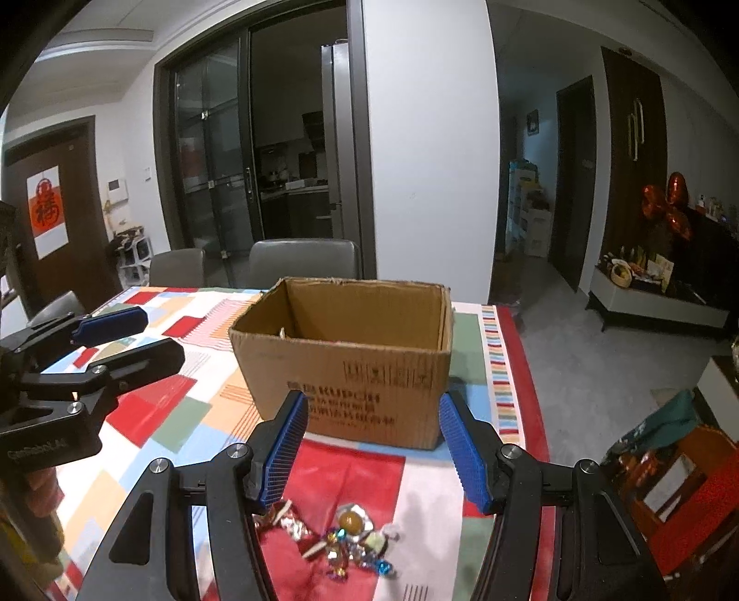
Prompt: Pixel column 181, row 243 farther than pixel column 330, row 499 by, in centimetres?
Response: 148

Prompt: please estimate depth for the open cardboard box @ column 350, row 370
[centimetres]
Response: 26

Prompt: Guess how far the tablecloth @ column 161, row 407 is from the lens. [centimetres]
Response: 36

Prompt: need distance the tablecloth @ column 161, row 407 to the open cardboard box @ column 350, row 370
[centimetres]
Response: 36

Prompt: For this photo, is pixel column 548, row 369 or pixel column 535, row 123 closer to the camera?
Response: pixel column 548, row 369

